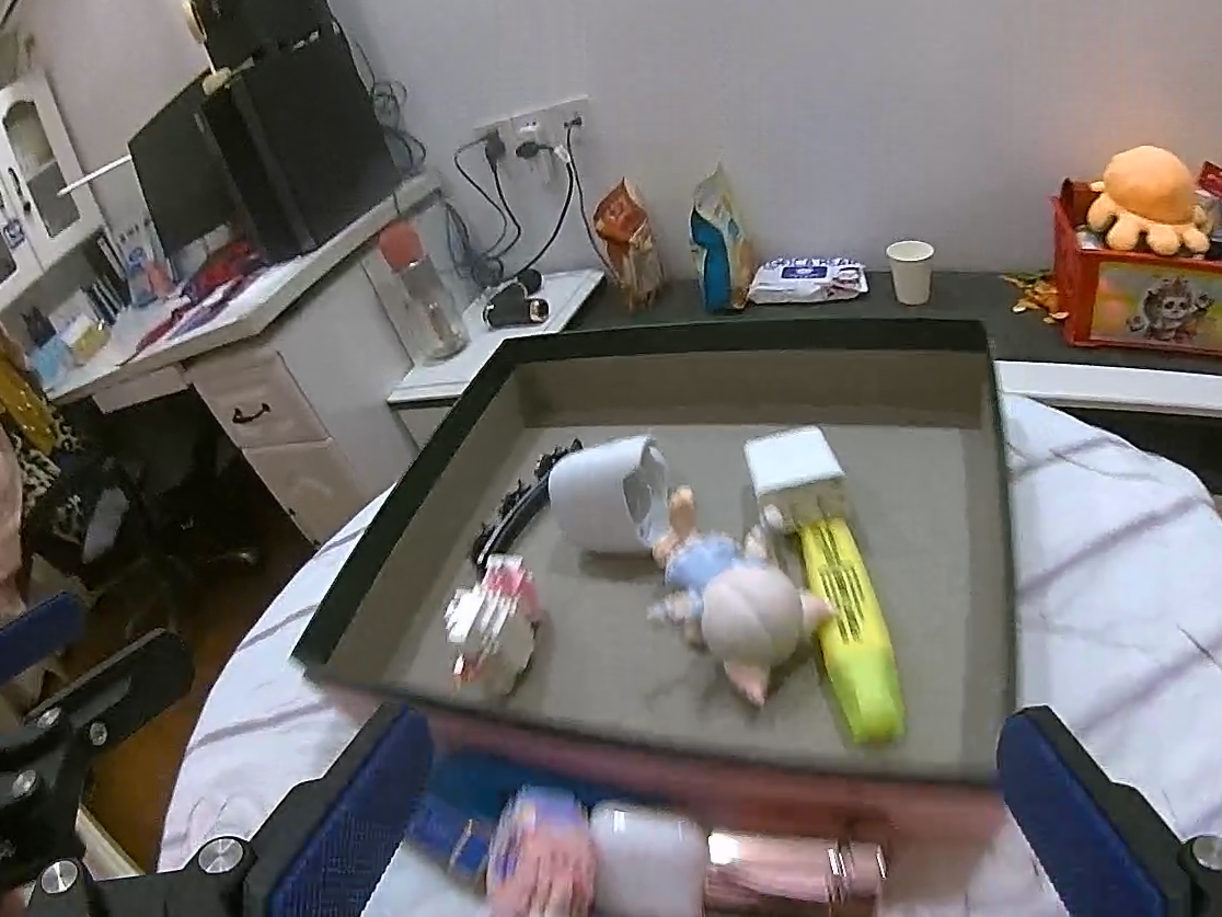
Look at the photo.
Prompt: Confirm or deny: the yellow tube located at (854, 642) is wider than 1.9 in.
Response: No.

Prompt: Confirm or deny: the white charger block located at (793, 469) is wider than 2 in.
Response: No.

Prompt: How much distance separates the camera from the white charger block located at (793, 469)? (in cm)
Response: About 29.4 cm.

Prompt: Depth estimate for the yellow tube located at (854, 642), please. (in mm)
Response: About 246 mm.

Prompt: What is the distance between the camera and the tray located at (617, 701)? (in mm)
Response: About 269 mm.

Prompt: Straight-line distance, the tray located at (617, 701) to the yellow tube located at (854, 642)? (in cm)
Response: About 9.9 cm.

